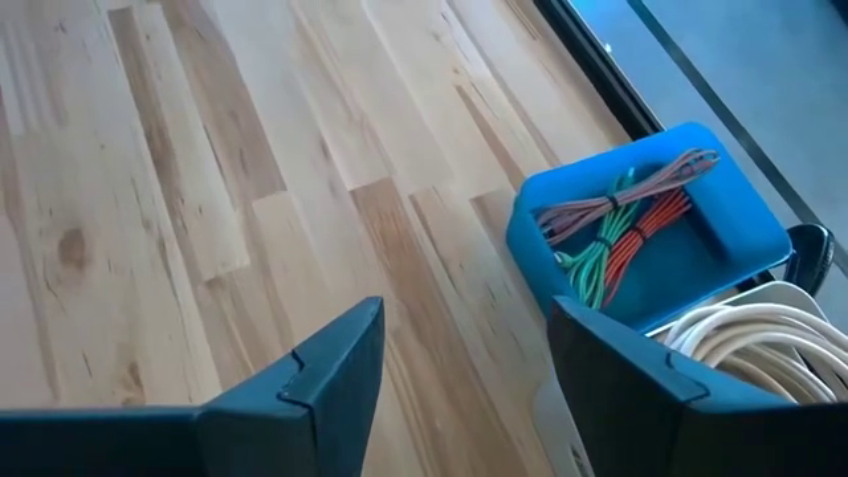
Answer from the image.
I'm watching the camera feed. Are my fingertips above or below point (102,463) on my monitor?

above

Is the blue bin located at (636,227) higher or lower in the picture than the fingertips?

higher

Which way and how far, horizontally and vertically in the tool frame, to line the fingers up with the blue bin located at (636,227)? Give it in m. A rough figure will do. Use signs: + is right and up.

0.16, -0.06

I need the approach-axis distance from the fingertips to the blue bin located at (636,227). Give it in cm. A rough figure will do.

24

